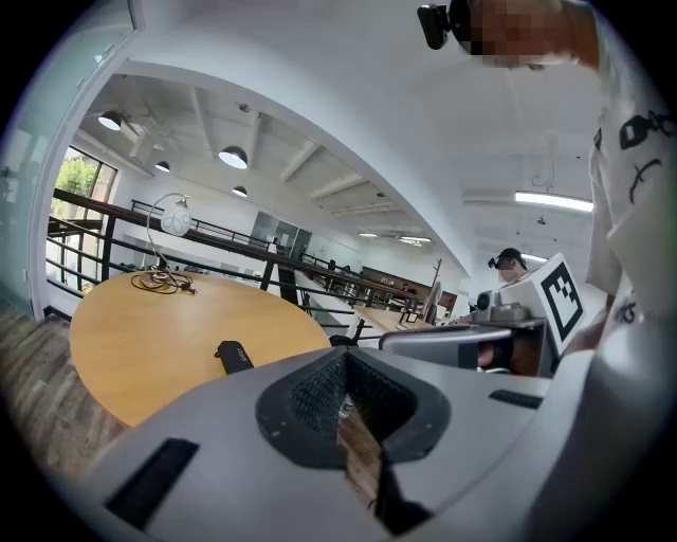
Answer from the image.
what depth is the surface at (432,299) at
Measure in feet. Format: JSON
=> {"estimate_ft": 7.5}
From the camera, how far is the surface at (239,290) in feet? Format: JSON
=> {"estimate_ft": 2.8}
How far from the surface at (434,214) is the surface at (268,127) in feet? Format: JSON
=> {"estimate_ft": 14.0}
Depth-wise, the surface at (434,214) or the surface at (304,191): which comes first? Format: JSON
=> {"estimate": "surface at (434,214)"}
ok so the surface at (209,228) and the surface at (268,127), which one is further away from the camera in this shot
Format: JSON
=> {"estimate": "surface at (209,228)"}
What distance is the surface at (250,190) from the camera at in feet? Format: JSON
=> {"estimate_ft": 17.3}
